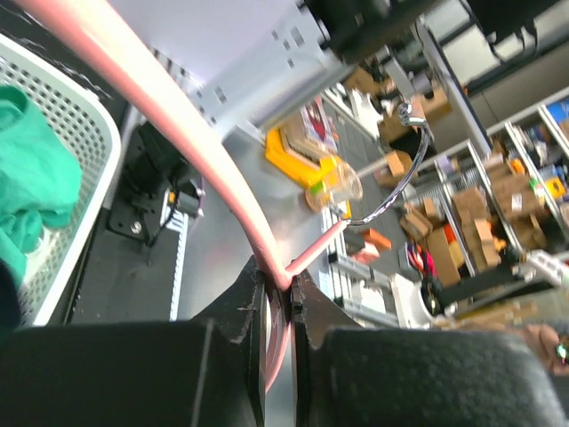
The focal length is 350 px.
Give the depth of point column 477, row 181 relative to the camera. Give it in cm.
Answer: approx. 348.2 cm
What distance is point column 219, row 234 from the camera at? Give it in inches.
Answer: approx. 23.6 in
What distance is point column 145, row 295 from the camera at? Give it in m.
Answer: approx. 0.456 m
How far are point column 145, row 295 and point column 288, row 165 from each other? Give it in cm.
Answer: approx. 48.5 cm
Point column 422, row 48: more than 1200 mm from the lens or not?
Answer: no
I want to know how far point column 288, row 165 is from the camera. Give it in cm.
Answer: approx. 84.0 cm
